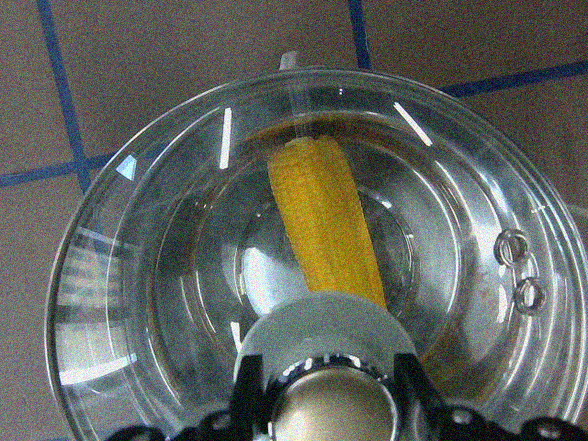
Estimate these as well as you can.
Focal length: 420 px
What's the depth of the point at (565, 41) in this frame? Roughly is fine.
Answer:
roughly 33 cm
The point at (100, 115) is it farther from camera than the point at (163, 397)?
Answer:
yes
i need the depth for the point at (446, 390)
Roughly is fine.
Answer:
roughly 25 cm
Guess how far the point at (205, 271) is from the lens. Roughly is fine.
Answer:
roughly 28 cm
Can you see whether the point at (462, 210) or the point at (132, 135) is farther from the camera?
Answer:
the point at (132, 135)
